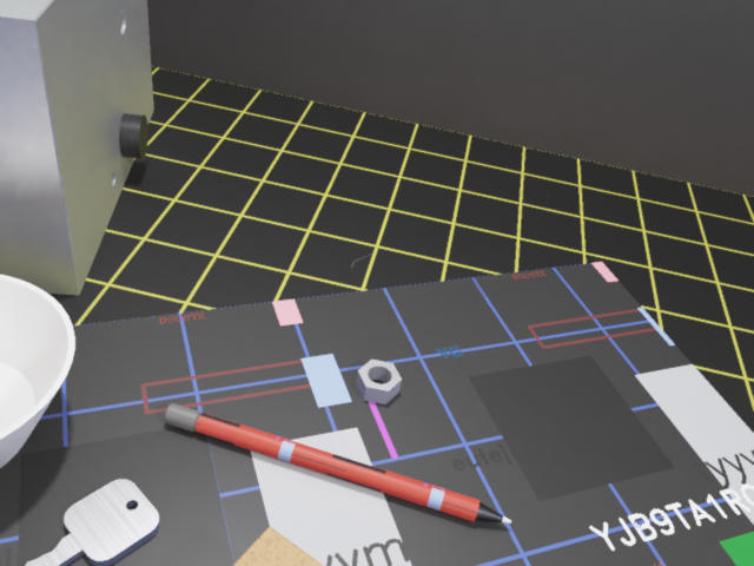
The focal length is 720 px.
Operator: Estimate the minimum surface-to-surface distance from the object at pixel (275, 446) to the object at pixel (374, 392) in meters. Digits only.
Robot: 0.034
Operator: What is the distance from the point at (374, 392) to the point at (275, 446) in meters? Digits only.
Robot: 0.049
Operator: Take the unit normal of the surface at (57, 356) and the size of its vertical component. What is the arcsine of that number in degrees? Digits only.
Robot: 27
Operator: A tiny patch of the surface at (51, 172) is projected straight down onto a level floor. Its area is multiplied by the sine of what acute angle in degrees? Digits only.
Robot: 0
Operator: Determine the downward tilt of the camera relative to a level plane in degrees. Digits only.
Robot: 39
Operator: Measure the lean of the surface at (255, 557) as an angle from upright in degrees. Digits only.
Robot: 90
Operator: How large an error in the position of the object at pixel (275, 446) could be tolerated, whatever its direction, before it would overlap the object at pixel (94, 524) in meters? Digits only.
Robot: 0.028
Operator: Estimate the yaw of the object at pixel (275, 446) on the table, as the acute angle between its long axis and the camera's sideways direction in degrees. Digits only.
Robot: 15
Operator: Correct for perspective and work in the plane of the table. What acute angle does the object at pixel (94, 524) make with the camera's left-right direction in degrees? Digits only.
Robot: 46
